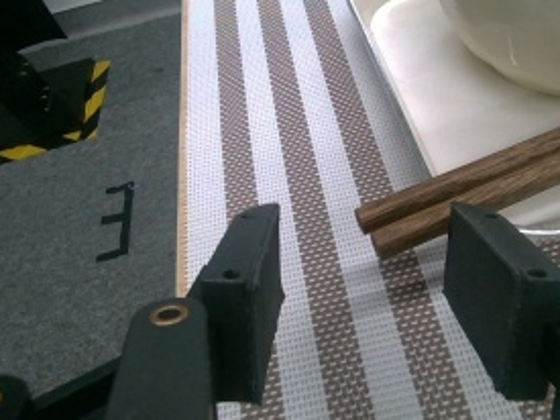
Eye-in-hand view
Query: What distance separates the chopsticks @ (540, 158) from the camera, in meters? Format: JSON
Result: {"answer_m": 0.107}
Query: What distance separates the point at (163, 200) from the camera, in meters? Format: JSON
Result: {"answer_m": 0.990}
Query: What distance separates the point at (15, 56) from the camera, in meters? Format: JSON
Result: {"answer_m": 1.187}
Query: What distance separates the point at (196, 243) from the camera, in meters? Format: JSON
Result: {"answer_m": 0.149}
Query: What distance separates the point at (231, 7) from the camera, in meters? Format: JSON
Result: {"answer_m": 0.230}
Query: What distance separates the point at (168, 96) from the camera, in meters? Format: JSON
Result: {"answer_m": 1.199}
